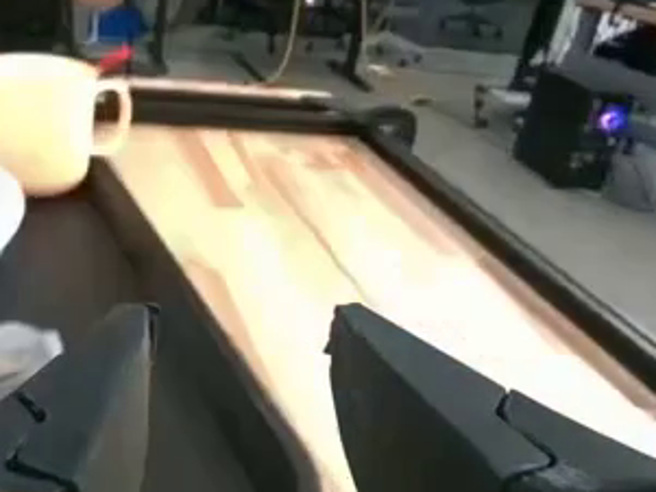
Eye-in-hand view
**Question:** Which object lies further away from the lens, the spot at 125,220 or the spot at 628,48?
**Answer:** The spot at 628,48, by depth.

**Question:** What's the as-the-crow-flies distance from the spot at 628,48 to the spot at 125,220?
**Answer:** They're about 3559 mm apart.

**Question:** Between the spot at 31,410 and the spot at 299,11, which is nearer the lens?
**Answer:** The spot at 31,410.

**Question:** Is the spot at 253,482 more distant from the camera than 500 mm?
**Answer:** No

